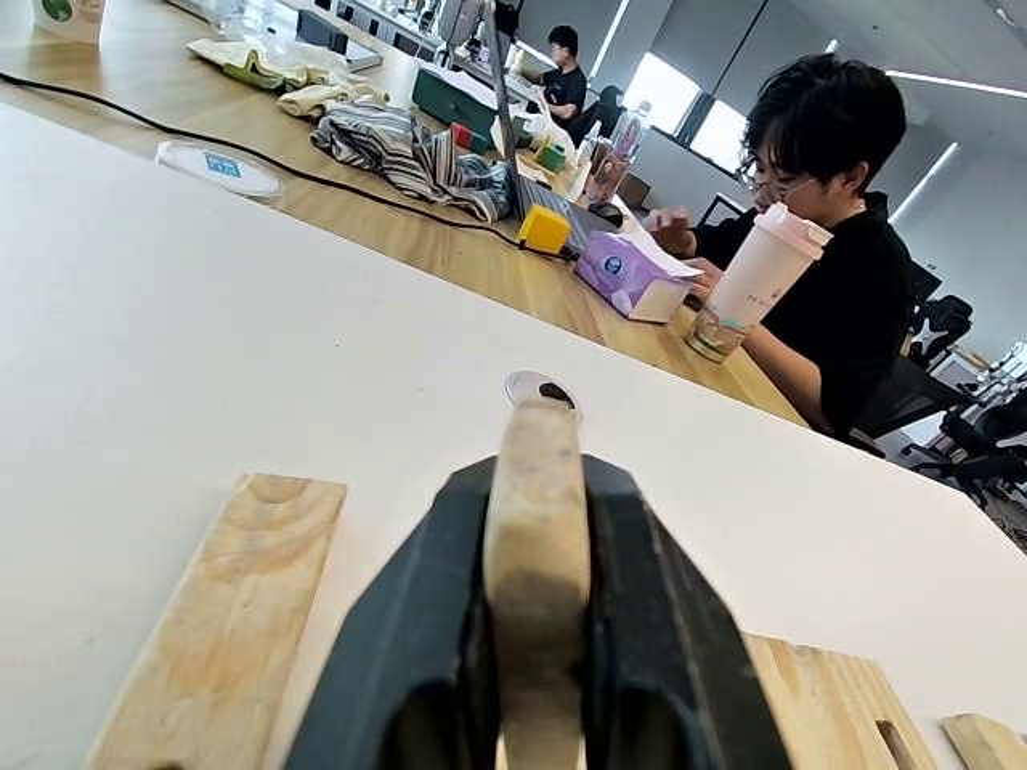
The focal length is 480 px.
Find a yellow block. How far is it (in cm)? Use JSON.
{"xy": [546, 226], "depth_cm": 64.9}
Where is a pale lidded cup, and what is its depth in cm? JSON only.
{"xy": [755, 281], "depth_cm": 58.4}
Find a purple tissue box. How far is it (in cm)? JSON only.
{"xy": [629, 275], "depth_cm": 61.8}
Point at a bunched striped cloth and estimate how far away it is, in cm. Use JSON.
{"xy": [409, 149], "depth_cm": 60.7}
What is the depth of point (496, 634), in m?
0.06
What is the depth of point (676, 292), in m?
0.64
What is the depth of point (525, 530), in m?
0.06
